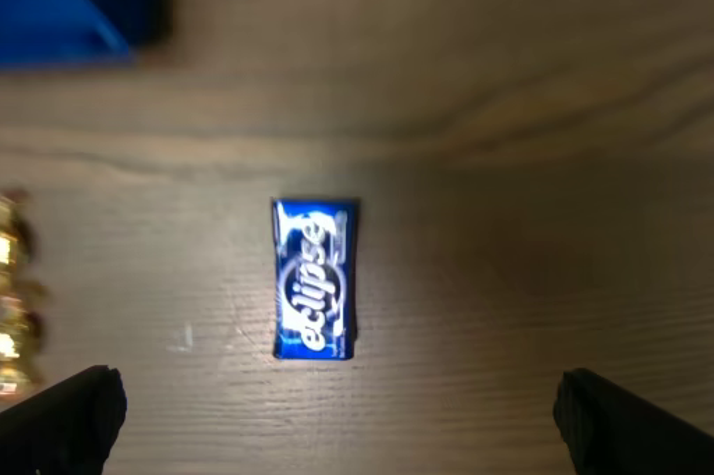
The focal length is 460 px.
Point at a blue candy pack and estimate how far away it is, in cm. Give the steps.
Pixel: (313, 296)
Opposite edges: (315, 199), (315, 358)
Apparent size = 358 - 199 = 159 px
True size ≈ 7.5 cm
Distance from the camera = focal length · true size / apparent size = 460 · 7.5 / 159 = 21.7 cm
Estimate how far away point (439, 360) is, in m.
0.24
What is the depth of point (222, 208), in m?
0.23
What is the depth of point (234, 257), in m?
0.23
